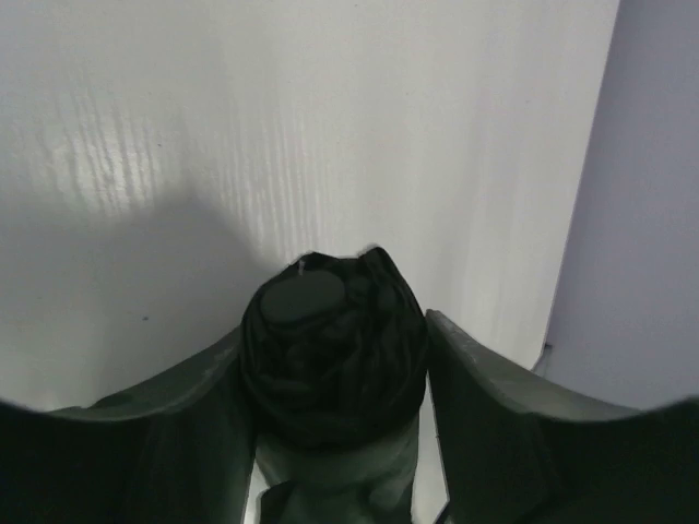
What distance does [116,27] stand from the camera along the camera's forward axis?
10.4cm

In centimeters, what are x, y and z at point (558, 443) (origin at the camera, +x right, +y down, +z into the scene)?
(2.5, 2.2, 5.1)

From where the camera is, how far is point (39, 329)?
0.109 m

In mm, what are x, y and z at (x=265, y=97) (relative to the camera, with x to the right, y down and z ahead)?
(-30, -57, 146)

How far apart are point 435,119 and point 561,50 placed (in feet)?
0.797

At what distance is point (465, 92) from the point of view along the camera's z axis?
26.2 cm

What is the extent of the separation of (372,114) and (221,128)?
3.26 inches

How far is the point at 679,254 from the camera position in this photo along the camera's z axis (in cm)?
63.5

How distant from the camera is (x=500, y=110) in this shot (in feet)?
1.035

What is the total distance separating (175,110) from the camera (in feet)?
0.399

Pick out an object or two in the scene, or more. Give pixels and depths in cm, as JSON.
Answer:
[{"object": "umbrella", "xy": [328, 349], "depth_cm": 10.9}, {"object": "small round cap", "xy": [305, 296], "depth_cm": 11.6}]

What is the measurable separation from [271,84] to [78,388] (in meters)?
0.112

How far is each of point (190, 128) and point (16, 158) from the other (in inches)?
1.77

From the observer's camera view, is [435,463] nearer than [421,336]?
No

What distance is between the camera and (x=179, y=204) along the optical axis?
13.1 centimetres

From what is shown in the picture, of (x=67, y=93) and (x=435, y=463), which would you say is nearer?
(x=67, y=93)

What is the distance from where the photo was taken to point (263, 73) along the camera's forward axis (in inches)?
5.60

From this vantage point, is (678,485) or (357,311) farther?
(357,311)
